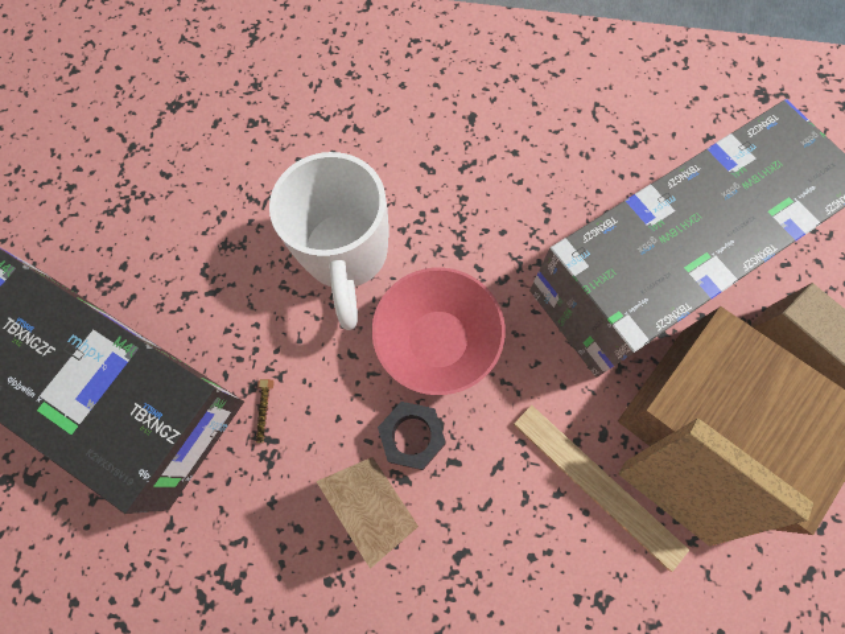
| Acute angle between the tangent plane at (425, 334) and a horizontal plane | 0° |
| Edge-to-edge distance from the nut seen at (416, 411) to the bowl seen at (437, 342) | 11mm |
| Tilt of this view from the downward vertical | 18° |
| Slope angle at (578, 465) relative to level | 0° |
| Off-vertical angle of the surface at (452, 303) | 41° |
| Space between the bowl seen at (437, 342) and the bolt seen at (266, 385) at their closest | 78mm |
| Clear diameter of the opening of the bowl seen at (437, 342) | 82mm |
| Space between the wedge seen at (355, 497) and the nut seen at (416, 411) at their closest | 7mm |
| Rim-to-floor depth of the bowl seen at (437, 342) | 25mm |
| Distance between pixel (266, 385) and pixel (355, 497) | 104mm |
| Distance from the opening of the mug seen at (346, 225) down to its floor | 66mm |
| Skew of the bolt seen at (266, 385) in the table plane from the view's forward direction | 5° |
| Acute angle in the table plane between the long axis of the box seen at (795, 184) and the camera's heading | 61° |
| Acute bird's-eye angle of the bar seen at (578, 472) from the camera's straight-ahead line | 41° |
